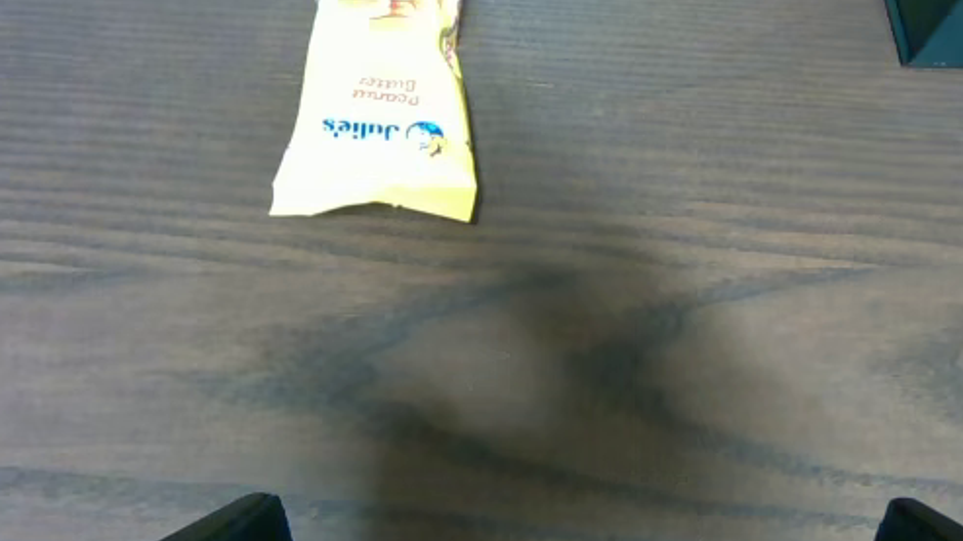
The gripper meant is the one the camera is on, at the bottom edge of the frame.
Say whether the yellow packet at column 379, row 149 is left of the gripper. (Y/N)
Y
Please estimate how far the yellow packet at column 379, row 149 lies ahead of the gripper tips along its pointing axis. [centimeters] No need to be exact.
~14cm
